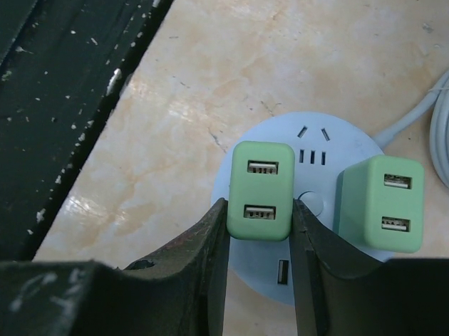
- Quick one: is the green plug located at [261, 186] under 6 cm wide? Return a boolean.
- true
